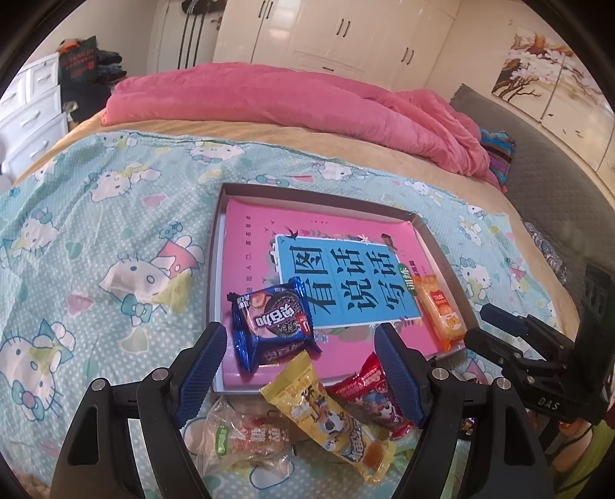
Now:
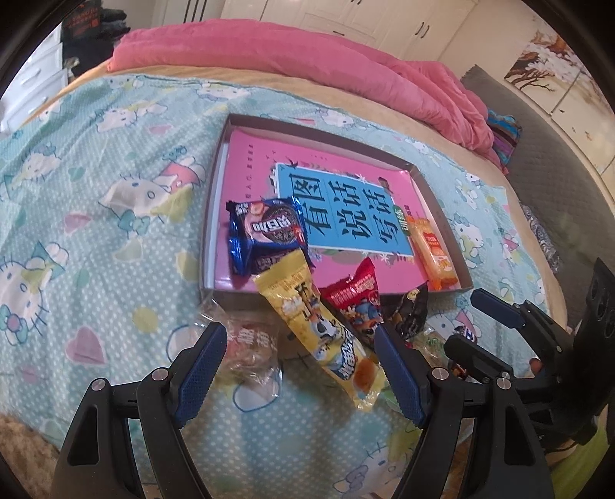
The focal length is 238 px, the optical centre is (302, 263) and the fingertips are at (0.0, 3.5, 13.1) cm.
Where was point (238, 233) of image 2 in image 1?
[241, 327]
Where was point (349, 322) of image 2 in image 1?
[357, 409]
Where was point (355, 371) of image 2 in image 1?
[364, 455]
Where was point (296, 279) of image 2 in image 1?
[303, 383]
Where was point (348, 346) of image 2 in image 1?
[356, 434]
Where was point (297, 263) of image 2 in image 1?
[302, 366]
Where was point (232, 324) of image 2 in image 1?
[244, 421]
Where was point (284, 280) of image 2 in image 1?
[291, 385]
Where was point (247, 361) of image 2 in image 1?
[261, 453]
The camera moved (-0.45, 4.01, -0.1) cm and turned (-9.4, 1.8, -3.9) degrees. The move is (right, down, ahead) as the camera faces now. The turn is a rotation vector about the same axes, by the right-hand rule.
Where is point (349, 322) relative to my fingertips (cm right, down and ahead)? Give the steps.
In image 1: (357, 409)
Lens distortion: too large to triangulate
Estimated depth ≈ 15.9 cm
Right of the camera ≈ 3.2 cm
Down from the camera ≈ 4.1 cm
Offset = (right, down, depth) - fingertips = (3.2, 4.1, 15.9) - (0.0, 3.5, 13.1) = (3.2, 0.6, 2.8) cm
Between the fingers? no
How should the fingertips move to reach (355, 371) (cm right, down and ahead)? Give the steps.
In image 1: (364, 455)
Lens distortion: too large to triangulate
Estimated depth ≈ 13.3 cm
Right of the camera ≈ 3.3 cm
Down from the camera ≈ 6.7 cm
Offset = (right, down, depth) - fingertips = (3.3, 6.7, 13.3) - (0.0, 3.5, 13.1) = (3.3, 3.2, 0.2) cm
Between the fingers? no
